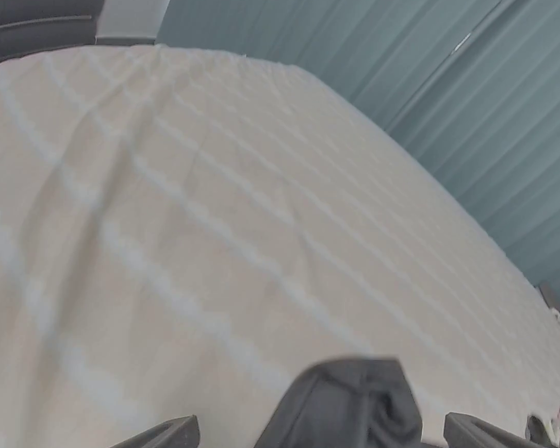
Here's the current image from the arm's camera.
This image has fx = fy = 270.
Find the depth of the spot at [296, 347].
0.190 m
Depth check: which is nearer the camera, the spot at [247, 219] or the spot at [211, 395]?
the spot at [211, 395]
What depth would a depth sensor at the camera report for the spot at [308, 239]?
0.292 m
